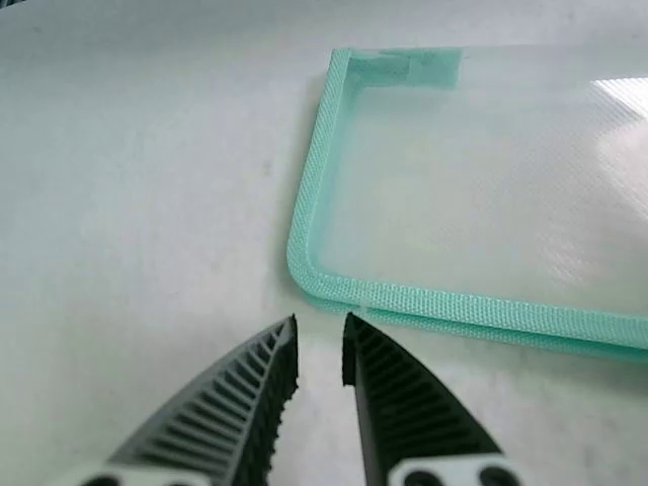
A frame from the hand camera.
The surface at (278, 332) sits 12.9cm from the camera.
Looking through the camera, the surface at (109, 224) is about 27.4cm away.
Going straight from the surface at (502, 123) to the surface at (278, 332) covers 18.8cm.
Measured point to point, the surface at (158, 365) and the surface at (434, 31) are 25.1cm apart.
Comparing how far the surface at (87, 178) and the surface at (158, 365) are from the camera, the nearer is the surface at (158, 365).
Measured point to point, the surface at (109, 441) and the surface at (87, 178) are 16.1cm apart.
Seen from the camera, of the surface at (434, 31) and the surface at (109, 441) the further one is the surface at (434, 31).
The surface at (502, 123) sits 25.1cm from the camera.
